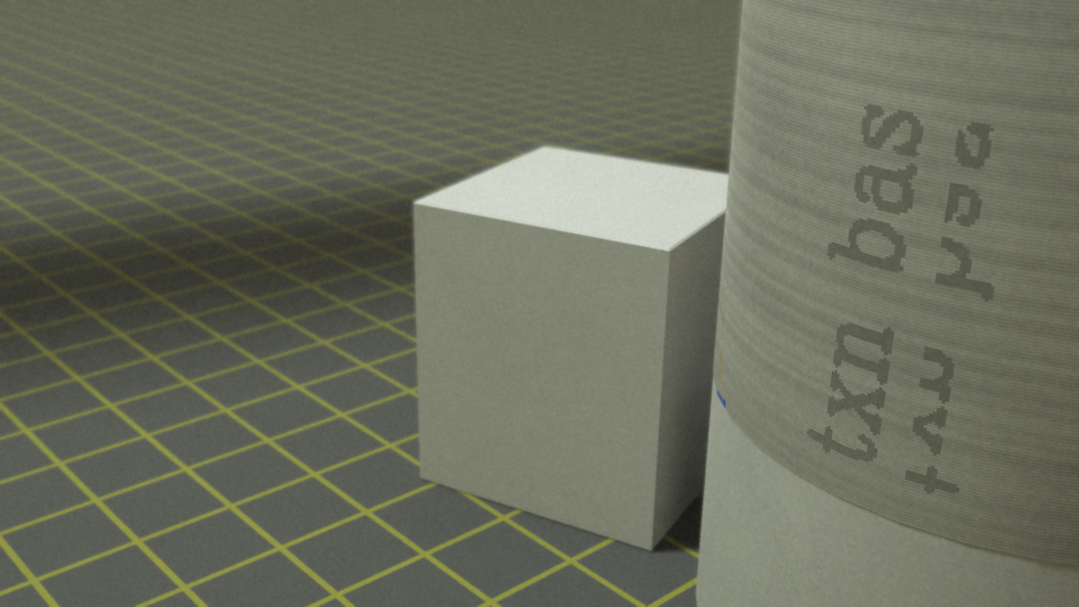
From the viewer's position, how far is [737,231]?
0.506 ft

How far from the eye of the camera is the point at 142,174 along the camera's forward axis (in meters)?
0.418

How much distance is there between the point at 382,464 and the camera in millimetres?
226

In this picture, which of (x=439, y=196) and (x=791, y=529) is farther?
(x=439, y=196)

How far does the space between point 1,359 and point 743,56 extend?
0.649 feet

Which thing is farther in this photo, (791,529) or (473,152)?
(473,152)

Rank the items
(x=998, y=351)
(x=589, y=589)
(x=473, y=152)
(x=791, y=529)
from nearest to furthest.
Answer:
(x=998, y=351) < (x=791, y=529) < (x=589, y=589) < (x=473, y=152)

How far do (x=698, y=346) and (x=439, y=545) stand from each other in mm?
57

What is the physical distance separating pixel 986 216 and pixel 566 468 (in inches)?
3.95

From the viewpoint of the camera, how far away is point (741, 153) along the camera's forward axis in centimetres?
15.1

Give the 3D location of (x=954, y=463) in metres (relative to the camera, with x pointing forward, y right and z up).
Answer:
(0.130, 0.047, -0.018)

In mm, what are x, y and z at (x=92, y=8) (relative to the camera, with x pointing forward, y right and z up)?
(818, -317, 209)

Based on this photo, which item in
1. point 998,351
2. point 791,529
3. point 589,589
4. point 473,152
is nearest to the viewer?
point 998,351

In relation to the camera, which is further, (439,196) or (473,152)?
(473,152)

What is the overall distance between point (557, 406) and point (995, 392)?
8.8cm

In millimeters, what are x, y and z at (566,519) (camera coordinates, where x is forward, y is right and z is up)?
(207, 5, -39)

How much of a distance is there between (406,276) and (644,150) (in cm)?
16.8

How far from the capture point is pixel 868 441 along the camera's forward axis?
136mm

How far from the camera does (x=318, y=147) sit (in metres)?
0.458

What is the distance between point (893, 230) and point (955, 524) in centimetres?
3.5

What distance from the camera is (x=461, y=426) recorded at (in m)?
0.212

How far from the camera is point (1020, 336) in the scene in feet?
0.399

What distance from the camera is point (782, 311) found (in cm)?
14.3
